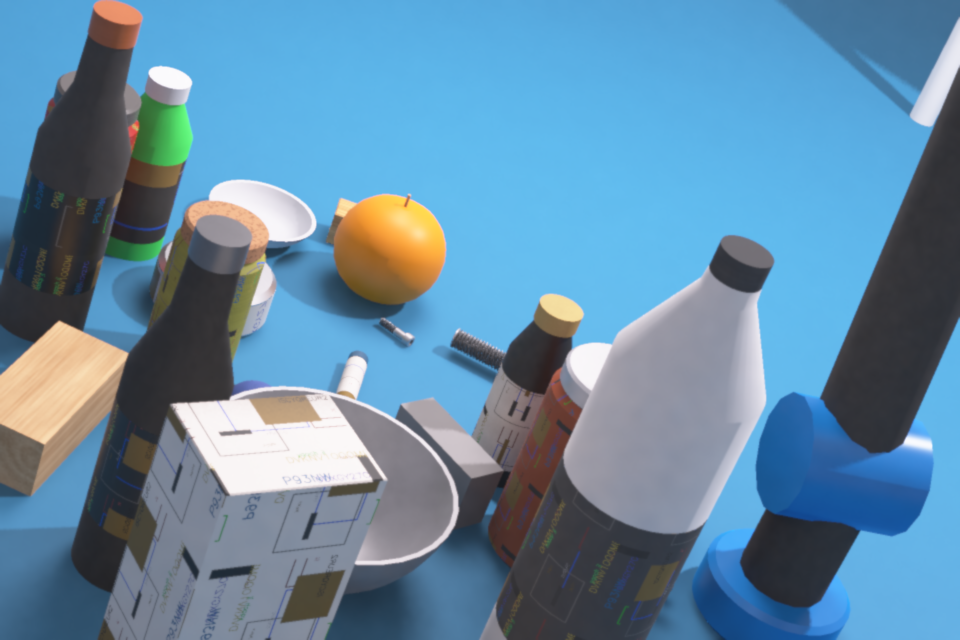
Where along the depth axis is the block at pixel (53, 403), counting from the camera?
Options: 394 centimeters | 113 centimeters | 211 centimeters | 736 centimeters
113 centimeters
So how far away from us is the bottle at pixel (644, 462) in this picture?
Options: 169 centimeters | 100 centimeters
100 centimeters
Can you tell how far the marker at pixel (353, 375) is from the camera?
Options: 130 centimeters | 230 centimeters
130 centimeters
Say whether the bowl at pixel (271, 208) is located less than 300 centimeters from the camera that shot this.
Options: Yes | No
Yes
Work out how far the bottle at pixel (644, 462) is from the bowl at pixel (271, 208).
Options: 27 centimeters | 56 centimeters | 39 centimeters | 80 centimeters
56 centimeters
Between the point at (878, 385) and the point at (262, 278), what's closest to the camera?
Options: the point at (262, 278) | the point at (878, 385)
the point at (878, 385)
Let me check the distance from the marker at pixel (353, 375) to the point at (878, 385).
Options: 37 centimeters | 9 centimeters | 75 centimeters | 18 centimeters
37 centimeters
